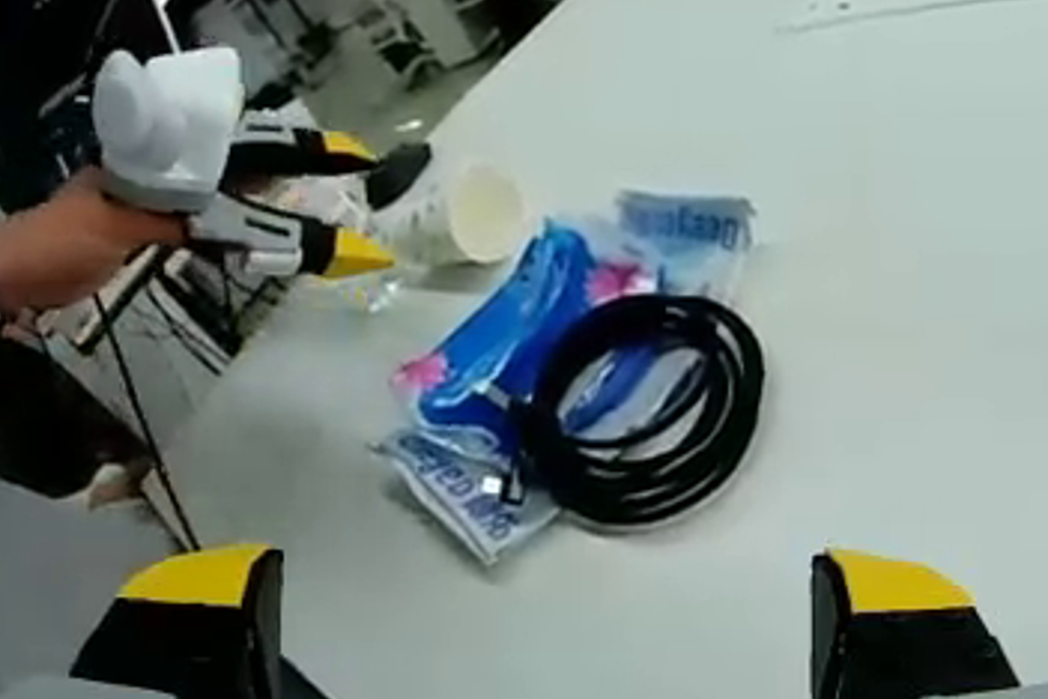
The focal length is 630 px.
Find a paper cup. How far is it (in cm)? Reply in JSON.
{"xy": [461, 213], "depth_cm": 42.6}
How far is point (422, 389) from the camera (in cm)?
31.8
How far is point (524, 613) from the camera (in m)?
0.225
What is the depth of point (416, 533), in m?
0.288
